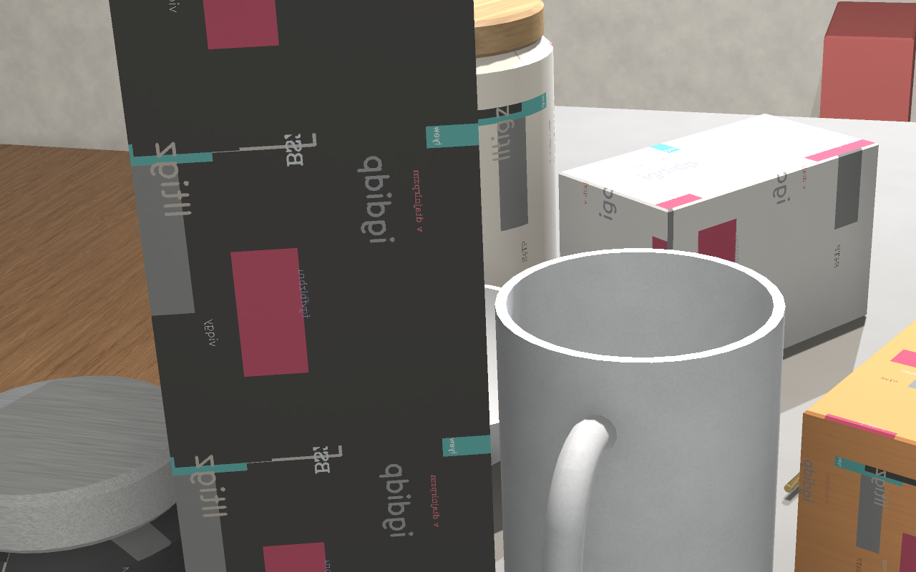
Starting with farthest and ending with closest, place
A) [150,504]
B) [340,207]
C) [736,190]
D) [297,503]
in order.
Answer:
1. [736,190]
2. [150,504]
3. [297,503]
4. [340,207]

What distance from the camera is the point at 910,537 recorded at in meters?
0.407

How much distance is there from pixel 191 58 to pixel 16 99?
12.032 feet

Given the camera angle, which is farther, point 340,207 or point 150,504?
point 150,504

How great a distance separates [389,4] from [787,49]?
2978 mm

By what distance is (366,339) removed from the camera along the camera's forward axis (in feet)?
0.814

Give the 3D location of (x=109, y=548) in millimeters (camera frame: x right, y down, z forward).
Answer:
(-78, 59, 330)

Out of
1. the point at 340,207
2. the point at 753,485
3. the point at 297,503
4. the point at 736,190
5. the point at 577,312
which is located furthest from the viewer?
the point at 736,190

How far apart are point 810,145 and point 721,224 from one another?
73 millimetres

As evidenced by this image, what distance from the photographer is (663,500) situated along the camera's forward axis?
38.1 centimetres

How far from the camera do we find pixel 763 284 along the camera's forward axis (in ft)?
1.340

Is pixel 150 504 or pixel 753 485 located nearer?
pixel 150 504

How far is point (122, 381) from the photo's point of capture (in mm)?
371

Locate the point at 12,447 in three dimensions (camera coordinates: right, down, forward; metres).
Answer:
(-0.103, 0.038, 0.341)

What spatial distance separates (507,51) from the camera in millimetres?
588

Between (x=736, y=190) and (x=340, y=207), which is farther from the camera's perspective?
(x=736, y=190)

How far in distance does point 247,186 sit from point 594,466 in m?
0.151

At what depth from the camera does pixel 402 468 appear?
0.846 ft

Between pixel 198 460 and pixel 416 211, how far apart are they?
2.32 inches

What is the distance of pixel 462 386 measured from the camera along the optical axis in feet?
0.829

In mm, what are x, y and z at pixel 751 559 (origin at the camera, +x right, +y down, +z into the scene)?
(80, 75, 402)

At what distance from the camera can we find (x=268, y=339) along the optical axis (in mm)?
247

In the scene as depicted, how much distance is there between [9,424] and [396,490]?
0.134 meters
